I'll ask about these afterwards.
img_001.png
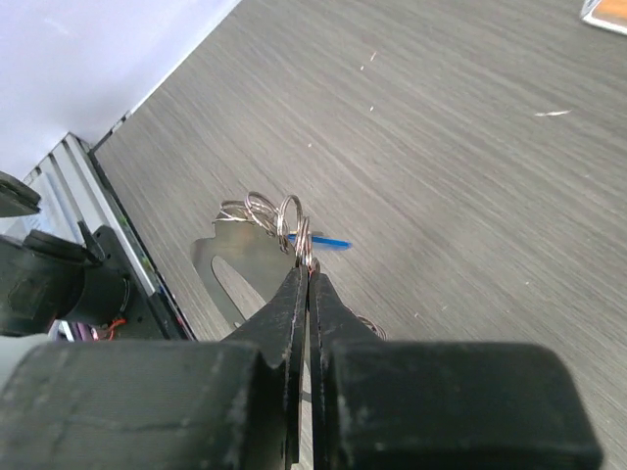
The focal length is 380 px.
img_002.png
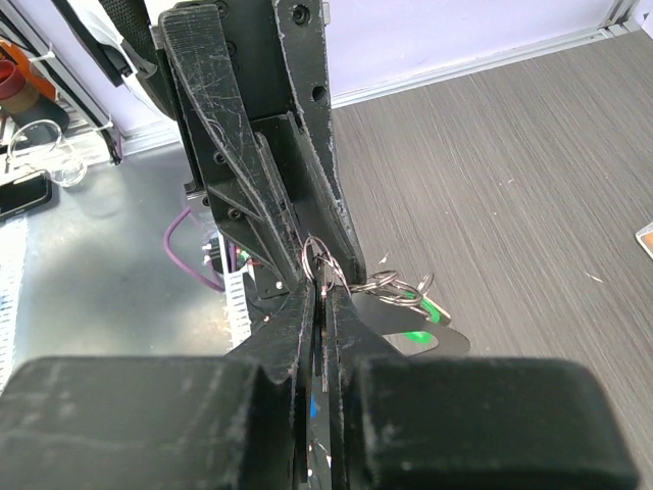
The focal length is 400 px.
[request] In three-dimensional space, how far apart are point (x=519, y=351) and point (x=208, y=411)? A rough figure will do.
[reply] I get 22 inches.
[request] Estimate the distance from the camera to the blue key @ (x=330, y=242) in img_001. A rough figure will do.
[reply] Roughly 14 inches.
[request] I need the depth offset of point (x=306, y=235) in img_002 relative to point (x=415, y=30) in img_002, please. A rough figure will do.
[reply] That's about -20 inches.
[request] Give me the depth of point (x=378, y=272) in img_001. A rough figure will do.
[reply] Close to 13 inches.
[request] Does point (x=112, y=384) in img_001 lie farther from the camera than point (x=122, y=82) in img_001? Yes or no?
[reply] No
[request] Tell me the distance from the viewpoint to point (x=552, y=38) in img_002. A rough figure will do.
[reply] I'd say 31 inches.
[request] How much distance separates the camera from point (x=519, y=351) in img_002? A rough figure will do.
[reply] It's about 20 inches away.
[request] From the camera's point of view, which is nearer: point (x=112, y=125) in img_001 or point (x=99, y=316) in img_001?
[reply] Point (x=99, y=316) in img_001 is nearer.
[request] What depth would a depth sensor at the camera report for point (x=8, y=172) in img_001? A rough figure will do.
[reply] Somewhere near 22 inches.
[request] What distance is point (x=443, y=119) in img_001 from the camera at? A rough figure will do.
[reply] The depth is 14 inches.
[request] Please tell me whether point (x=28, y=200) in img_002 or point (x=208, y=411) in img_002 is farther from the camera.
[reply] It's point (x=28, y=200) in img_002.
